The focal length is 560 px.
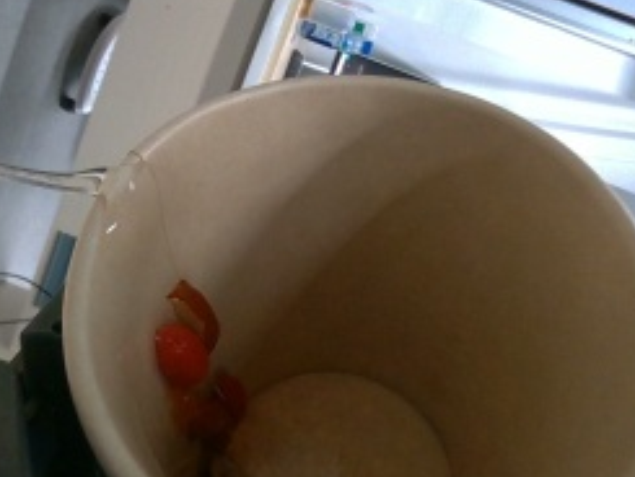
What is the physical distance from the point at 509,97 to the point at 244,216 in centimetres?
177.5

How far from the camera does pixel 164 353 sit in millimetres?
93

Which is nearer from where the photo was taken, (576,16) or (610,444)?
(610,444)

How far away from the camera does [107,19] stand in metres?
1.99

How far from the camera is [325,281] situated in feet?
0.45

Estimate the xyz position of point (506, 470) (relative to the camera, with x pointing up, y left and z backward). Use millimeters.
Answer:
(-42, -34, -103)

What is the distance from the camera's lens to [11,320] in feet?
4.84

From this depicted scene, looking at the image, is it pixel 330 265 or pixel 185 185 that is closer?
pixel 185 185

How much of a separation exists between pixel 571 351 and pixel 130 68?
1.50 metres

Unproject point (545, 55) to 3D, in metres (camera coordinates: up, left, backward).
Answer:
(0.456, -0.567, -1.423)

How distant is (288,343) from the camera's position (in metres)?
0.15

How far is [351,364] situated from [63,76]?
1.99 metres

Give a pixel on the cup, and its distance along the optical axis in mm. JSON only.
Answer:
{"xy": [377, 309], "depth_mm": 142}

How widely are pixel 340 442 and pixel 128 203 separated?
0.286ft

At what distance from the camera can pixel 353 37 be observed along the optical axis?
1.55 meters

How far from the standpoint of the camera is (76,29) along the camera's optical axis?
181.4 centimetres

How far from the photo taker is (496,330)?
110 millimetres

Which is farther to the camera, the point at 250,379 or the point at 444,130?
the point at 250,379
